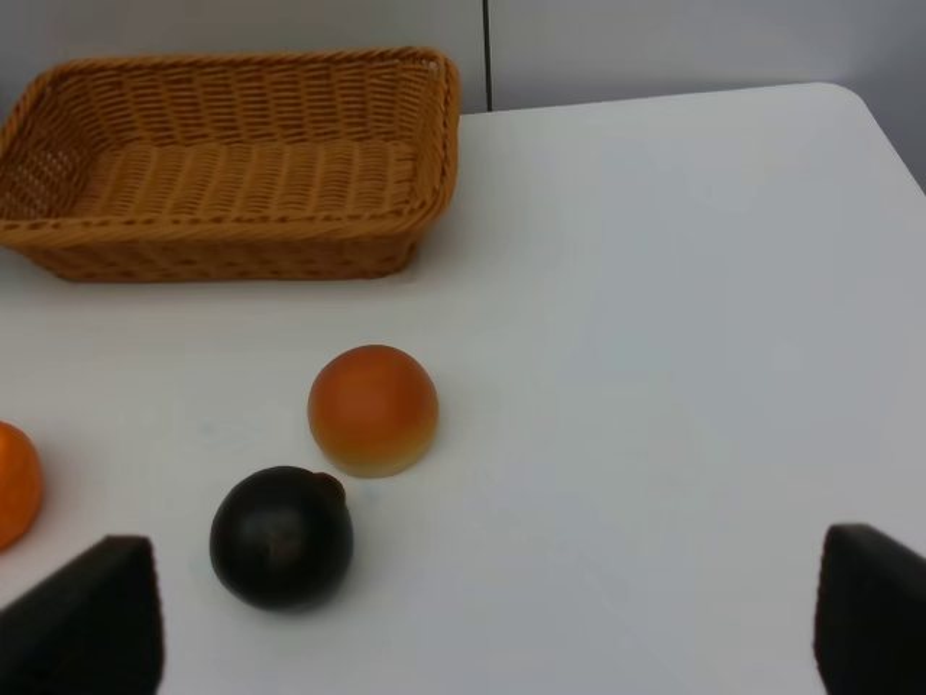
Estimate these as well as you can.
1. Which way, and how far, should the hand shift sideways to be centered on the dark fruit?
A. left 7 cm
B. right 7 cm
A
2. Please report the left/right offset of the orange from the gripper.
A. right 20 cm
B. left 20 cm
B
